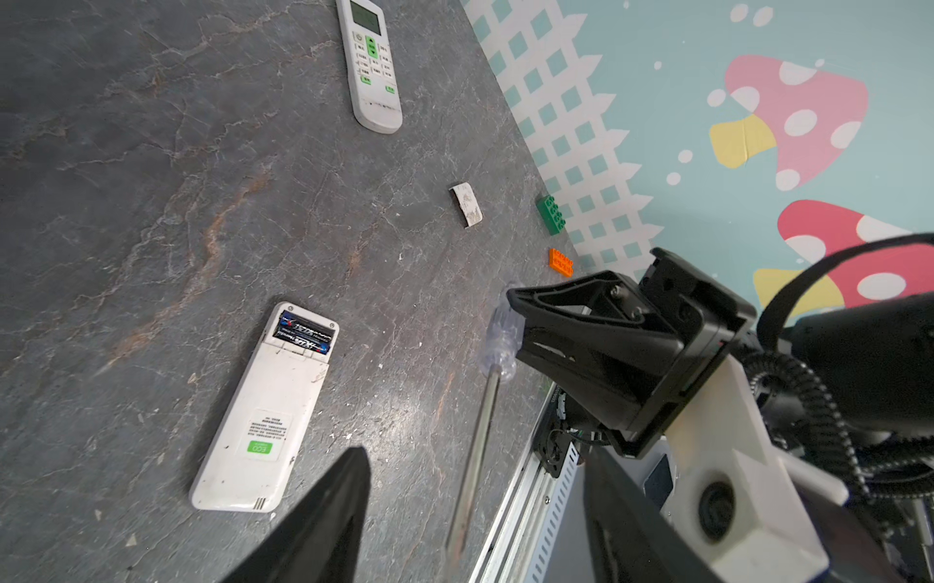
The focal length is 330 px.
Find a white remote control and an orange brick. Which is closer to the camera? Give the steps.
White remote control: pixel (244, 472), depth ≈ 22.7 cm
Orange brick: pixel (559, 262), depth ≈ 60.5 cm
Compare the depths: 22.7 < 60.5
Closer to the camera: white remote control
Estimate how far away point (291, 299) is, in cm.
28.4
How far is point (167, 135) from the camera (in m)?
0.24
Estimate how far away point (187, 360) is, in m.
0.23
